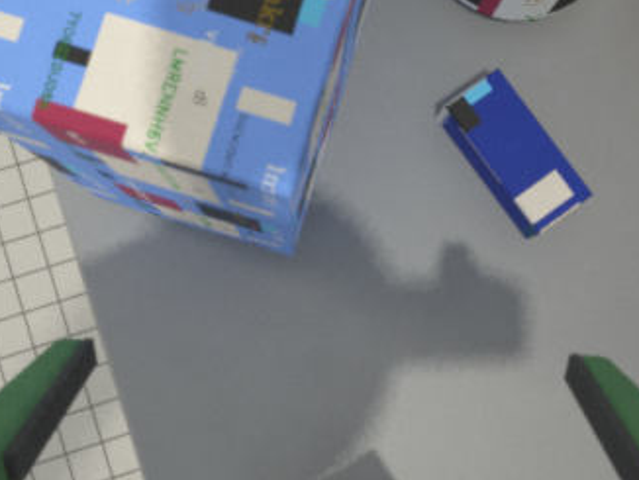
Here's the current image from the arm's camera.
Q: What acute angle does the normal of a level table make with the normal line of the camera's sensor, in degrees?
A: 9
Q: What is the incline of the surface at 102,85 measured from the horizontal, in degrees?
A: 0
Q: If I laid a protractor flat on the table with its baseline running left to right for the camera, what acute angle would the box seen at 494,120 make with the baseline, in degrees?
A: 54
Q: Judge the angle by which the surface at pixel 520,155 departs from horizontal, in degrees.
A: 0
